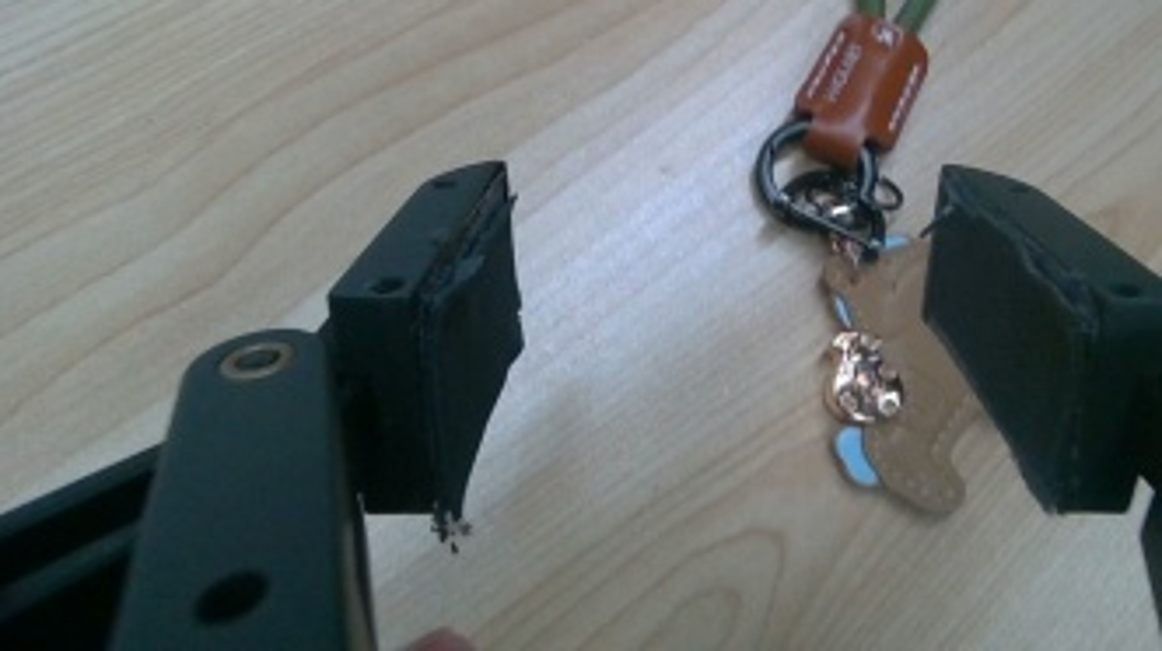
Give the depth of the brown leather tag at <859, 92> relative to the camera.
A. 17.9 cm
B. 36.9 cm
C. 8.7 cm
A

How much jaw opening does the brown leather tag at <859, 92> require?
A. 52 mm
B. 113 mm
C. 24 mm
C

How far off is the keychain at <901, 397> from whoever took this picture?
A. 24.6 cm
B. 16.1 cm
B

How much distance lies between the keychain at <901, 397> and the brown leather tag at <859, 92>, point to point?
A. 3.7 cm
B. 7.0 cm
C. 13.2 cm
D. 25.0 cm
B

